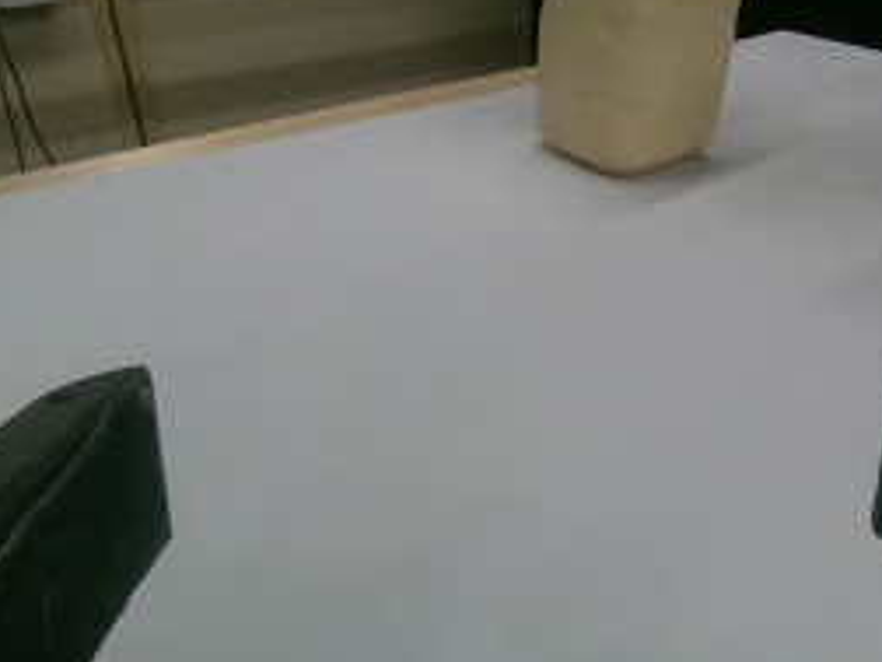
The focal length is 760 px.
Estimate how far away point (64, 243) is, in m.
0.347
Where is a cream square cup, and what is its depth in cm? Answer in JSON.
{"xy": [638, 22], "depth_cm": 35.5}
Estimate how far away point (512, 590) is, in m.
0.191
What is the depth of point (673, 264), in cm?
32.7
